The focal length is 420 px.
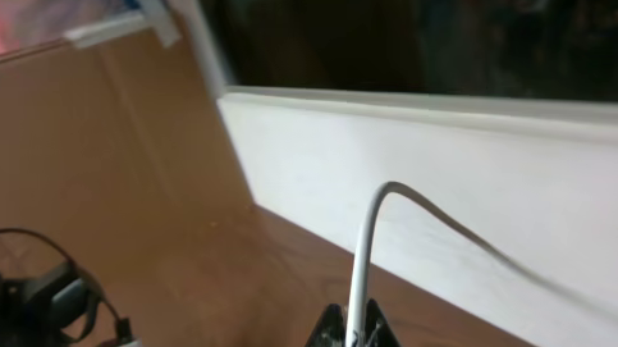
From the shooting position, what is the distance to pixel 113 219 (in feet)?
3.748

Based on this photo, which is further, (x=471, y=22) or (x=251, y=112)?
(x=251, y=112)

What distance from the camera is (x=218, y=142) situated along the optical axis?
1.250m

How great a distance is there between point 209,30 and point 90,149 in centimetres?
44.0

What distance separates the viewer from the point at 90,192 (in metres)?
1.098

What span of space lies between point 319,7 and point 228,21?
264mm

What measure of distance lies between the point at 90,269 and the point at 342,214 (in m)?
0.702

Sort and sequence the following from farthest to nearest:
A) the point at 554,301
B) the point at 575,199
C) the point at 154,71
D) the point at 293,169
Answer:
1. the point at 154,71
2. the point at 293,169
3. the point at 554,301
4. the point at 575,199

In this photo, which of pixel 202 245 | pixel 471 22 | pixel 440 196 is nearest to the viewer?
pixel 440 196

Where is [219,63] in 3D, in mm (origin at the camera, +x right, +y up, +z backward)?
(-250, 310, -1205)

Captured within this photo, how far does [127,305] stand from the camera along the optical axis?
3.485 feet

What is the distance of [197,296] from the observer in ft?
3.316

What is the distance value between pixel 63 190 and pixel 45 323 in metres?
0.611

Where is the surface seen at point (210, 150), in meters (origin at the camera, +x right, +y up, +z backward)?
(-0.284, 0.066, -1.242)

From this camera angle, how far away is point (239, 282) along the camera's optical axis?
3.304 feet

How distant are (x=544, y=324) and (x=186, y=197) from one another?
97.2 cm

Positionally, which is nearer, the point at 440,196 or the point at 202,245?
the point at 440,196

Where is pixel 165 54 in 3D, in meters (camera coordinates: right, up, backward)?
(-0.373, 0.312, -1.129)

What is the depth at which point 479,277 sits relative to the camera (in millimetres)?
652

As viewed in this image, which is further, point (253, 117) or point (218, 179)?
point (218, 179)

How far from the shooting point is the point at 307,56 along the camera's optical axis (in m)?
1.314

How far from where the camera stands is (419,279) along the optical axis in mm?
793

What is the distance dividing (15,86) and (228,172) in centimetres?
54.5
